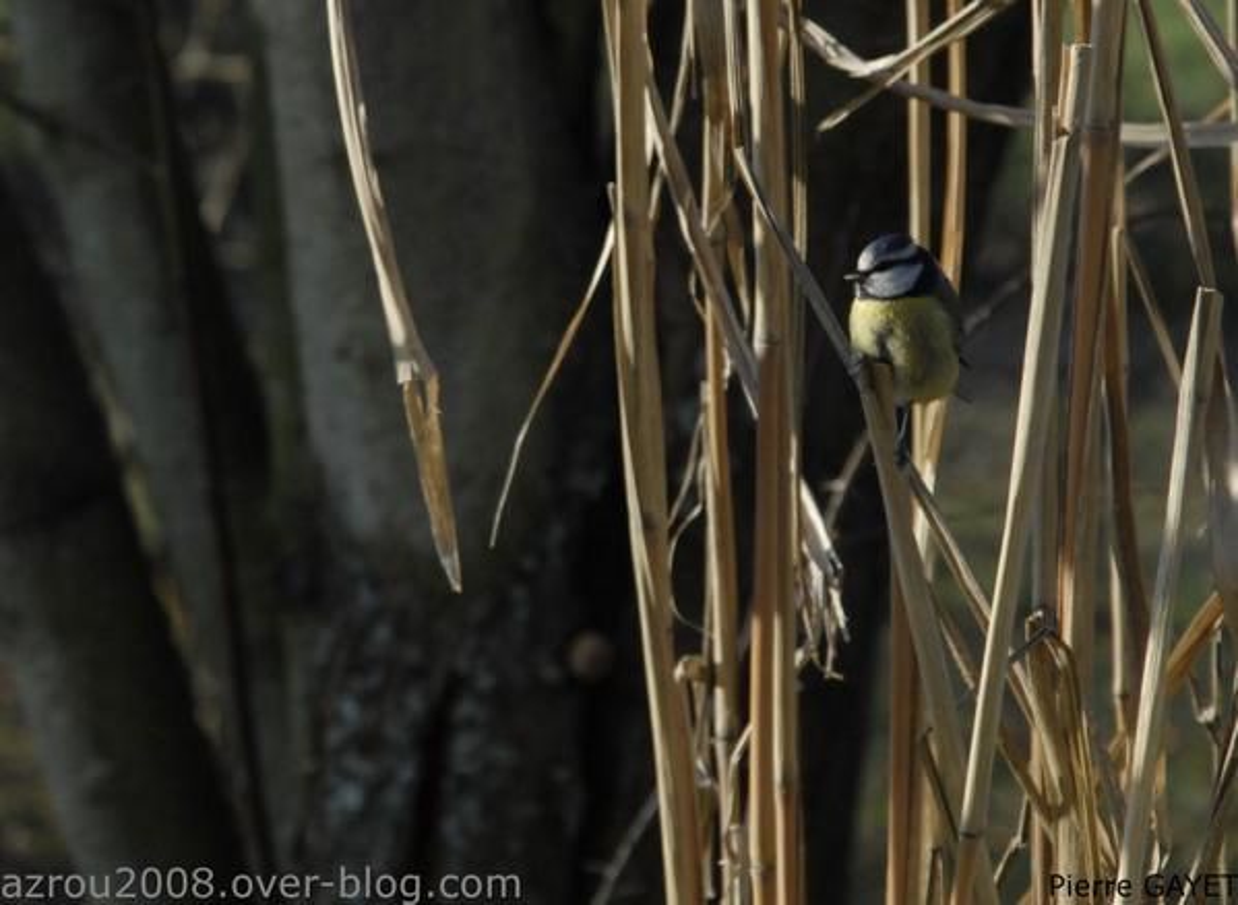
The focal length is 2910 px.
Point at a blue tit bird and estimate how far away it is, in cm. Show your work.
Pixel: (908, 321)
Edges: (885, 236), (904, 451)
Apparent span = √((904 - 885)² + (451 - 236)²) = 216 px
Physical span ≈ 8.8 cm
Distance = focal length · physical span / apparent span = 2910 · 8.8 / 216 = 118.6 cm
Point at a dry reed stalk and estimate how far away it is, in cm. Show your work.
Pixel: (1164, 585)
Edges: (1127, 879), (1205, 292)
Apparent span = √((1205 - 1127)² + (879 - 292)²) = 592 px
Physical span ≈ 21.6 cm
Distance = focal length · physical span / apparent span = 2910 · 21.6 / 592 = 106.2 cm
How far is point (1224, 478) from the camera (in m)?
1.074
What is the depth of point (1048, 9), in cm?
106.1
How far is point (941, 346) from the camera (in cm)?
118.2
